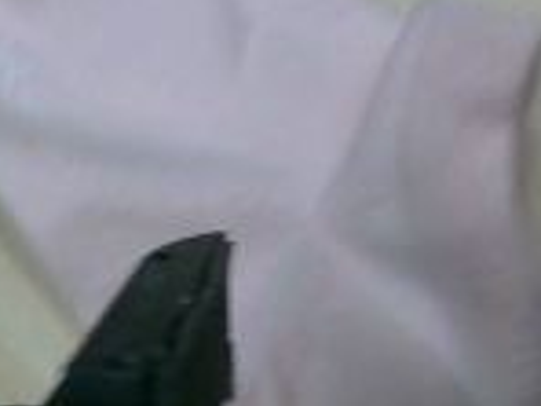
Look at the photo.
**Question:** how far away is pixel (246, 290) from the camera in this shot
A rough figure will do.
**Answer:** 139 mm

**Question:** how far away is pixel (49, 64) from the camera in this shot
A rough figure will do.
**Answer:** 166 mm

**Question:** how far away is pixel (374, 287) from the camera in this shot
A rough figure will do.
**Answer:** 130 mm

